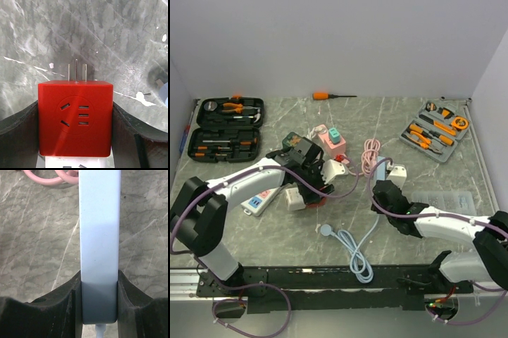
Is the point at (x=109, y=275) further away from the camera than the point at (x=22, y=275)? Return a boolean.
false
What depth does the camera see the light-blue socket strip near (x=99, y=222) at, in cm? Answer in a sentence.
In camera coordinates, the light-blue socket strip near (x=99, y=222) has a depth of 11 cm.
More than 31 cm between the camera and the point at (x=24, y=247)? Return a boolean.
false
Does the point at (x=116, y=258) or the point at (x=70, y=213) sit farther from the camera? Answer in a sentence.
In this photo, of the point at (x=116, y=258) and the point at (x=70, y=213), the more distant one is the point at (x=70, y=213).
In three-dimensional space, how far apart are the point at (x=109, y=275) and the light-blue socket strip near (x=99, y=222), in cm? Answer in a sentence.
The direct distance between the point at (x=109, y=275) and the light-blue socket strip near (x=99, y=222) works out to 4 cm.
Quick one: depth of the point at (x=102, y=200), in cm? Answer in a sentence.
The estimated depth of the point at (x=102, y=200) from the camera is 11 cm.
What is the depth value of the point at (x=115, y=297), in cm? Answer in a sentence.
The z-distance from the camera to the point at (x=115, y=297) is 11 cm.
